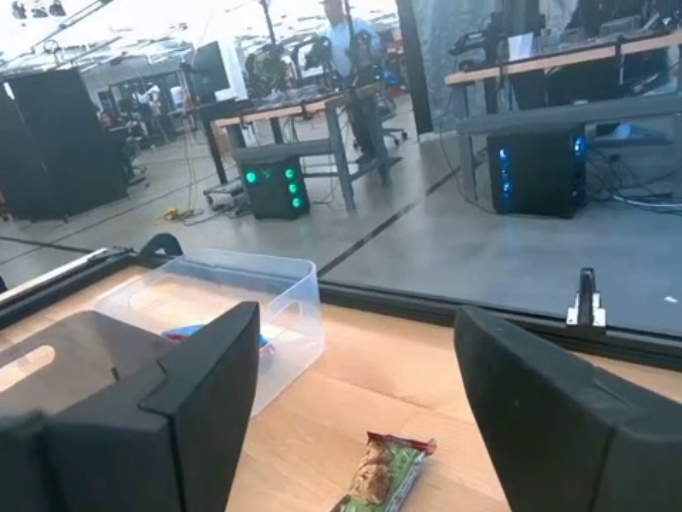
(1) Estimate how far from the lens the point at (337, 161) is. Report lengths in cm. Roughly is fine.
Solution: Around 344 centimeters
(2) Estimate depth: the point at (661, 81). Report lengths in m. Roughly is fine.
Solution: Around 2.51 meters
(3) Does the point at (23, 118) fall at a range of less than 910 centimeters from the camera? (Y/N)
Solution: Y
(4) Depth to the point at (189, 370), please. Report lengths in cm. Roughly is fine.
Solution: Around 7 centimeters
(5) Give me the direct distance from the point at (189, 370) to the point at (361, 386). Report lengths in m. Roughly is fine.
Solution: Around 0.32 meters
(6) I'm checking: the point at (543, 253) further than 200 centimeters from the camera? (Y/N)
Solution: Y
